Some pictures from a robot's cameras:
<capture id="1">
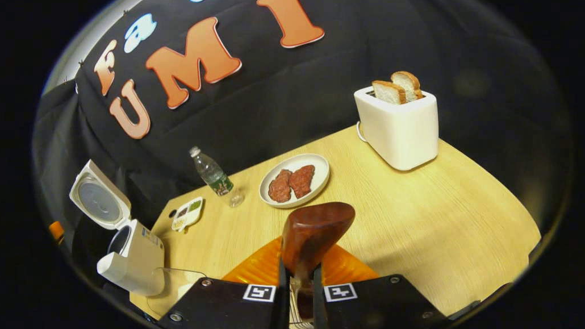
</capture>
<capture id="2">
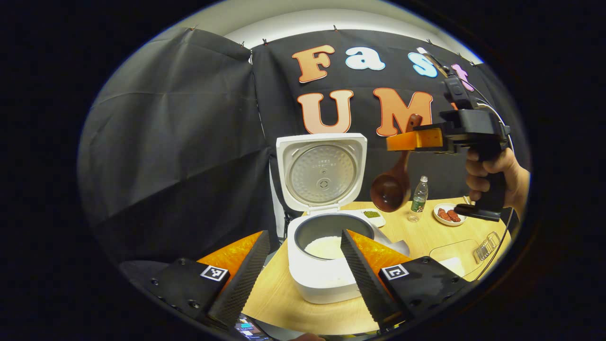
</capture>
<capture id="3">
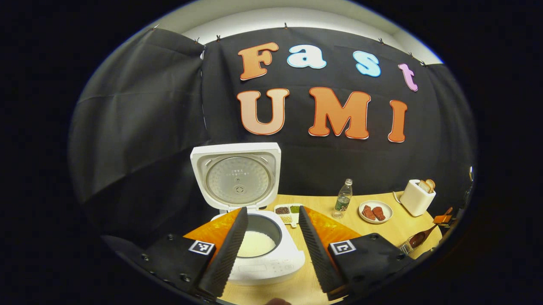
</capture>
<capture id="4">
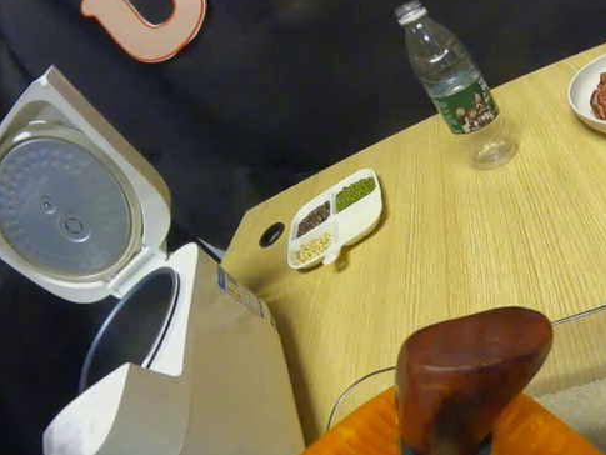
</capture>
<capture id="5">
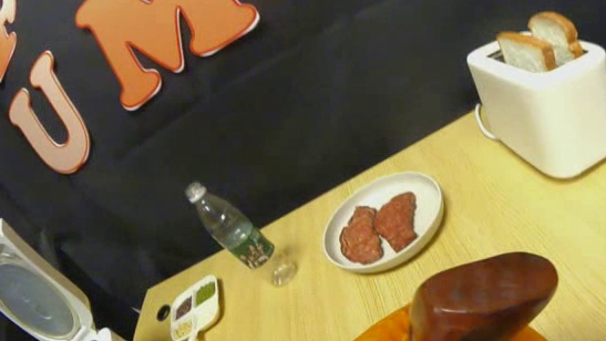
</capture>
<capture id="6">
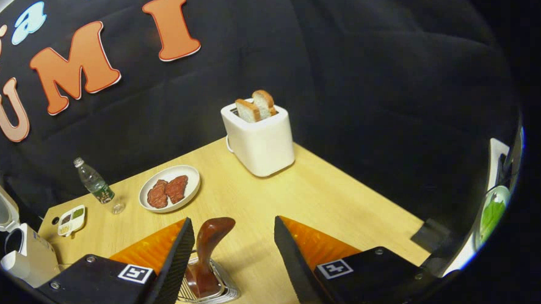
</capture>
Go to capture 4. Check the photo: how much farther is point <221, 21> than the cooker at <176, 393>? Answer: 43.2 cm
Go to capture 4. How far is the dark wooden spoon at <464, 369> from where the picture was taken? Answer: 7.0 cm
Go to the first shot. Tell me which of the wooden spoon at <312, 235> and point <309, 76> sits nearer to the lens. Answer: the wooden spoon at <312, 235>
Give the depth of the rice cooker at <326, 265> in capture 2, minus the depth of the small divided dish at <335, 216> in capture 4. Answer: -34.7 cm
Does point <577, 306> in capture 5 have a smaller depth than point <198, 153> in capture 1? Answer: yes
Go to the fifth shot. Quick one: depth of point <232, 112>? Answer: 74.4 cm
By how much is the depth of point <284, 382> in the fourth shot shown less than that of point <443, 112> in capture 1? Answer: 21.5 cm
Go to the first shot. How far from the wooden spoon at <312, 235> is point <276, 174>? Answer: 50.2 cm
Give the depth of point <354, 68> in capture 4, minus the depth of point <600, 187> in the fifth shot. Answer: 36.5 cm
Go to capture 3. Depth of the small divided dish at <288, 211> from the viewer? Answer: 60.8 cm
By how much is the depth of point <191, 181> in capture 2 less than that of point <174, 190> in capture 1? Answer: 44.3 cm
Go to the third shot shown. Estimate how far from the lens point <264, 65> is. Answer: 67.9 cm
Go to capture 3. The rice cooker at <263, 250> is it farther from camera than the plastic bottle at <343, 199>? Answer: no
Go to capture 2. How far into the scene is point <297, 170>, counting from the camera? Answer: 38.6 cm
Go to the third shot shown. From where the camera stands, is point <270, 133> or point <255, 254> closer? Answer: point <255, 254>
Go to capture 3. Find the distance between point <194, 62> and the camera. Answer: 65.2 cm
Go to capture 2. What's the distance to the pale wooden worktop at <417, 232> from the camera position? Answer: 43.5 cm
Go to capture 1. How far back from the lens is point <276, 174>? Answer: 56.7 cm
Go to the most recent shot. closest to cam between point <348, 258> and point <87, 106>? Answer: point <348, 258>
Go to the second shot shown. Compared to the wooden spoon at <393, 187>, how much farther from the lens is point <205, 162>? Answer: 31.6 cm
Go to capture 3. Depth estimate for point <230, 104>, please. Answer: 81.5 cm
